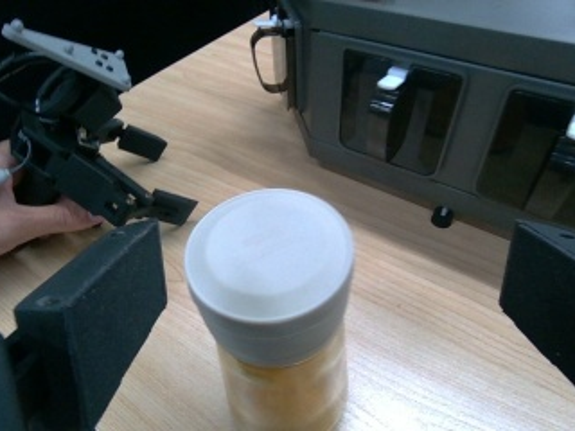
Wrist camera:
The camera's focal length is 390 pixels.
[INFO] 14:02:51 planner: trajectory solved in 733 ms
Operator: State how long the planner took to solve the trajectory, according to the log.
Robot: 733 ms
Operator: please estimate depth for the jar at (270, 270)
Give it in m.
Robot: about 0.12 m
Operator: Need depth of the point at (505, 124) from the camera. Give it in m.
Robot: about 0.22 m
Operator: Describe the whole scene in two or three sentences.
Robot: A clear jar with a pale grey lid and yellowish contents stands on a light wood-grain surface, between two dark gripper jaws. Behind it is a dark grey case with dark panels and handles. On the left, a hand is next to a black mechanical device with a pale perforated plate on top.
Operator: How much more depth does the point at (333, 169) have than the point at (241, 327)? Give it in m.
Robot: about 0.24 m
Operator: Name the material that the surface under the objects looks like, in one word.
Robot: Wood
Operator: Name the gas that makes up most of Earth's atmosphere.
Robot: Nitrogen
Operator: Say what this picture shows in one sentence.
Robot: A lidded jar stands between the dark jaws of a gripper, with a grey case behind it and a hand by a black mechanical device on the left.
